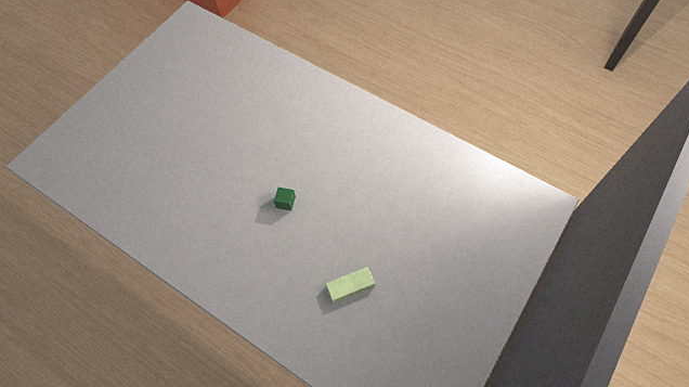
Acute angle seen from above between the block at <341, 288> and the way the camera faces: 71 deg
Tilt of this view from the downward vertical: 27 deg
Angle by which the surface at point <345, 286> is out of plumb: 90 deg
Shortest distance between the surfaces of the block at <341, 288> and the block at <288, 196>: 6.9 in
